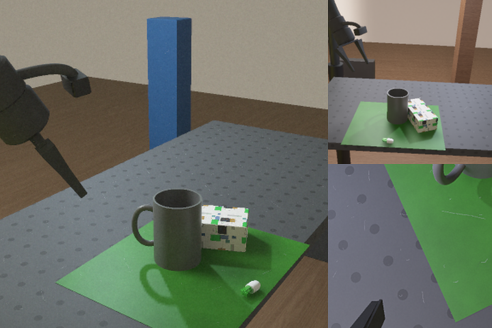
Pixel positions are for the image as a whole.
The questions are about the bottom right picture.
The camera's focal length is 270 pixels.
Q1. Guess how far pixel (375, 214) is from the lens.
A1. 33.1 centimeters

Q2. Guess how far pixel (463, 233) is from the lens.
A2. 29.8 centimeters

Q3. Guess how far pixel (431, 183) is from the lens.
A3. 31.6 centimeters

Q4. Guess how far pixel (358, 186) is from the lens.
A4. 34.2 centimeters

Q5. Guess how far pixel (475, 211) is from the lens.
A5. 29.7 centimeters

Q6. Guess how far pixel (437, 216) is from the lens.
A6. 30.9 centimeters

